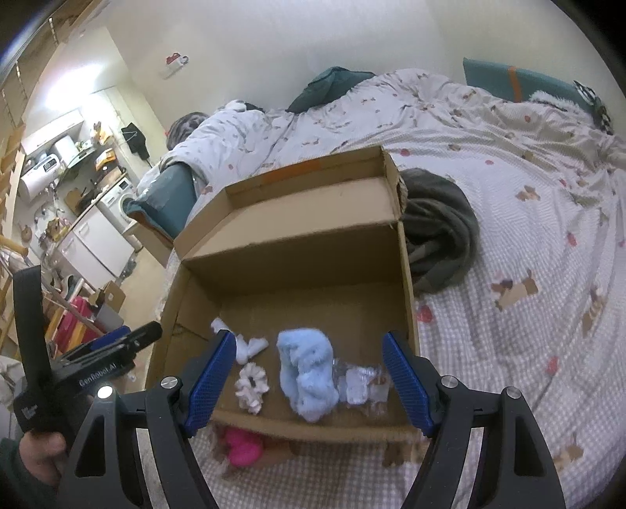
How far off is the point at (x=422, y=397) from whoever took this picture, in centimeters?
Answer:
6.8 cm
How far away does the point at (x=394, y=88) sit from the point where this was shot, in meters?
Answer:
0.907 m
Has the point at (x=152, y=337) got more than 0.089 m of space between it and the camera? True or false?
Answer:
true
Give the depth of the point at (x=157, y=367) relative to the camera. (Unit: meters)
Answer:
0.229 m
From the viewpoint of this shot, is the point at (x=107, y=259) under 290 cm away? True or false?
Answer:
true
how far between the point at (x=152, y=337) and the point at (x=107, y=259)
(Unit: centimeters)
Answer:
265.6 cm
